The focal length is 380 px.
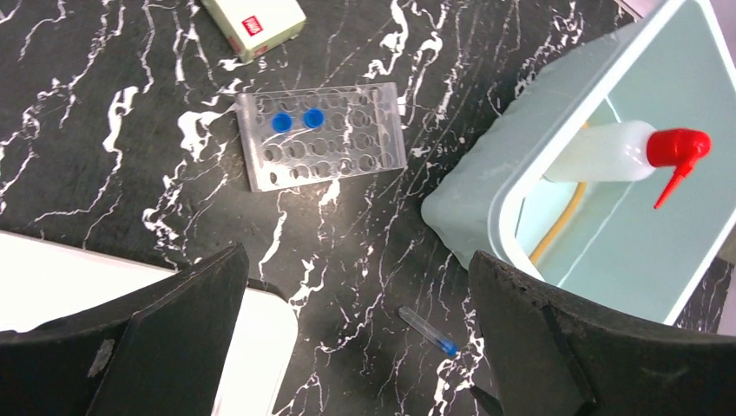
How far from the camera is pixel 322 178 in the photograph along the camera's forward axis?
0.31m

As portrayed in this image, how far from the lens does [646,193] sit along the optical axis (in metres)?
0.42

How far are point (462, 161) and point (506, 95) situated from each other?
0.11 metres

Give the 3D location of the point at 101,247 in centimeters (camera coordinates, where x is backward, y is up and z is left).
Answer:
(-28.0, -2.7, 19.5)

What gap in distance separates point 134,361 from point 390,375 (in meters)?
0.34

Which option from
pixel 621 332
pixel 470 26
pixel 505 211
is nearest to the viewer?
pixel 621 332

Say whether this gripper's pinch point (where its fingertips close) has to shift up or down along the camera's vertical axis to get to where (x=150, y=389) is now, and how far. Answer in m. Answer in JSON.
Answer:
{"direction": "down", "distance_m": 0.023}

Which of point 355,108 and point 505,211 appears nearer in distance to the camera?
point 505,211

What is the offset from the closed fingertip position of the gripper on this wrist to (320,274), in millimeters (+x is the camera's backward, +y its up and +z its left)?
(-198, -40, 35)

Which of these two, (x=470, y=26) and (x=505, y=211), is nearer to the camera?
(x=505, y=211)

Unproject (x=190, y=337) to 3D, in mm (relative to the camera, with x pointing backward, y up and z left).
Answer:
(-103, -35, 47)

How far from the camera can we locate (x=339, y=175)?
1.034 feet

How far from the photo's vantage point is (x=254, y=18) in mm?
277

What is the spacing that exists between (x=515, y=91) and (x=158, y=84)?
360 mm

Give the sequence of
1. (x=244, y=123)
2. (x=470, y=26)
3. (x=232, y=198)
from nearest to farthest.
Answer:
1. (x=244, y=123)
2. (x=232, y=198)
3. (x=470, y=26)

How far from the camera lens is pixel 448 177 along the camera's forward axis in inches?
14.65

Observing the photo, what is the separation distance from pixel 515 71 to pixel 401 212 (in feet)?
0.69

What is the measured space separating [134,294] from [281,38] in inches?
10.33

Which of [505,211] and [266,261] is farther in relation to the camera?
[266,261]

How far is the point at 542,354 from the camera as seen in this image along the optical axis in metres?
0.09

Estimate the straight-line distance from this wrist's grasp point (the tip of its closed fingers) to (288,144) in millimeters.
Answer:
170

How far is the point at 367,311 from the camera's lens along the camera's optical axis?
36.8 centimetres

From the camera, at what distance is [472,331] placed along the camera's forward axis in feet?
1.38

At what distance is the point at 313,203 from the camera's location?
0.34 metres

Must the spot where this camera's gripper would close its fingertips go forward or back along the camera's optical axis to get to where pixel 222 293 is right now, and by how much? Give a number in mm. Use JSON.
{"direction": "back", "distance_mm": 23}

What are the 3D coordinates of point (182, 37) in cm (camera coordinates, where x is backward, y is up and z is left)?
(-29.0, 13.6, 13.9)

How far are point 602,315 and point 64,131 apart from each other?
0.33 meters
